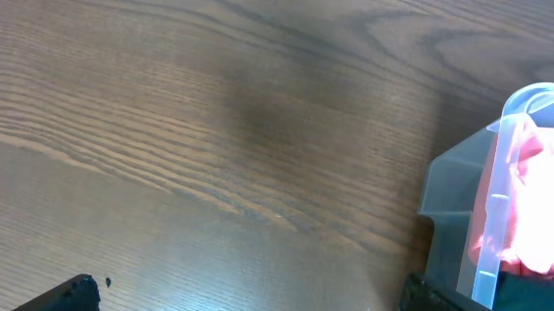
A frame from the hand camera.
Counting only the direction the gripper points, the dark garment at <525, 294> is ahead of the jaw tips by 7.2 cm.
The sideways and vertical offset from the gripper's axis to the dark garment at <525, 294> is 17.5 cm to the right and 7.8 cm down.
